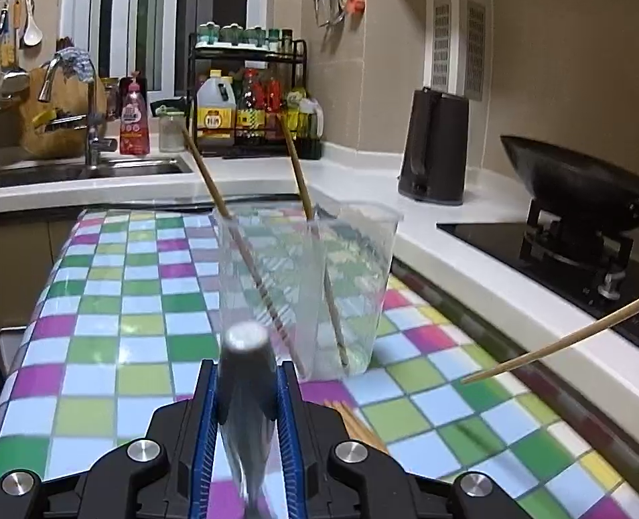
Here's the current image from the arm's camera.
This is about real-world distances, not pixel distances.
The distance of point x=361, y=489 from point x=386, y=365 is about 343 mm.
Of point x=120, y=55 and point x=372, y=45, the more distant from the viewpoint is point x=120, y=55.
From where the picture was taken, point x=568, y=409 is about 366 mm away.
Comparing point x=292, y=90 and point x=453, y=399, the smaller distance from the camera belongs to point x=453, y=399.
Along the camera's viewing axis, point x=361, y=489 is 69 mm out.
